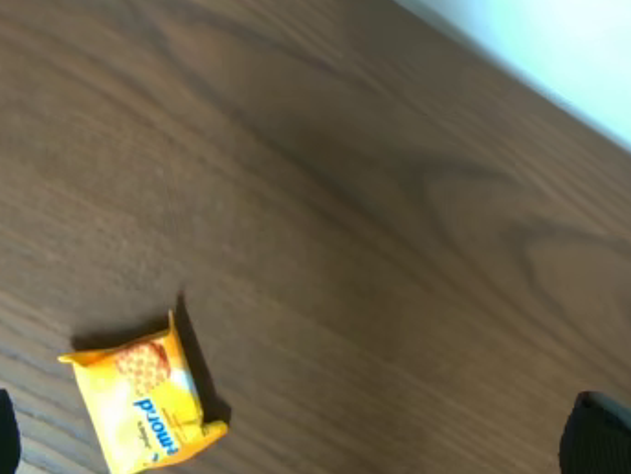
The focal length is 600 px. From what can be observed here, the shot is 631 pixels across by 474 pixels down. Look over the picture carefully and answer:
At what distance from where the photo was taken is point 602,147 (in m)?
0.432

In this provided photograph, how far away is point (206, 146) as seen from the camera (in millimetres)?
343

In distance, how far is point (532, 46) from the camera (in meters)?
0.409

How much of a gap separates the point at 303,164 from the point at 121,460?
189 mm

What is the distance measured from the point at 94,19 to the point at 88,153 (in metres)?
0.080

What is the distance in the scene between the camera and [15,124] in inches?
12.28

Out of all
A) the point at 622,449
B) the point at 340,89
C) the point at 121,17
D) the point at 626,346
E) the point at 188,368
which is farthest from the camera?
the point at 626,346

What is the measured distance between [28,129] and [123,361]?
136mm

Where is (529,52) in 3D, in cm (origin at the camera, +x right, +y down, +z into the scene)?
(14.8, -12.8, 41.5)

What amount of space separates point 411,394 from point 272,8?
25.2cm

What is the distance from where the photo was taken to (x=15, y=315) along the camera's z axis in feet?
0.993

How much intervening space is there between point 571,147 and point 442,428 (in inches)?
8.36

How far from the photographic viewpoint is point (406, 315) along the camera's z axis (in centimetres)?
37.1

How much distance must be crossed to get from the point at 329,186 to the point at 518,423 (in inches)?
7.52

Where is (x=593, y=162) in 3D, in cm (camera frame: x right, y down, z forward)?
(19.5, -5.3, 42.8)

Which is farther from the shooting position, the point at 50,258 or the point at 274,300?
the point at 274,300

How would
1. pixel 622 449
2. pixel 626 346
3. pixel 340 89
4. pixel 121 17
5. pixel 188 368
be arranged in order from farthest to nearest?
pixel 626 346 → pixel 340 89 → pixel 121 17 → pixel 188 368 → pixel 622 449

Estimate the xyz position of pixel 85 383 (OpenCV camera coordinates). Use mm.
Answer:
(-113, 71, 289)

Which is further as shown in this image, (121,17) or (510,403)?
(510,403)

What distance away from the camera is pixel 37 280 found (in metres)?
0.308

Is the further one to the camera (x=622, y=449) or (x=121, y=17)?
(x=121, y=17)

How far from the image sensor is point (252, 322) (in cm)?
34.1

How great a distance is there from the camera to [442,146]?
392 mm
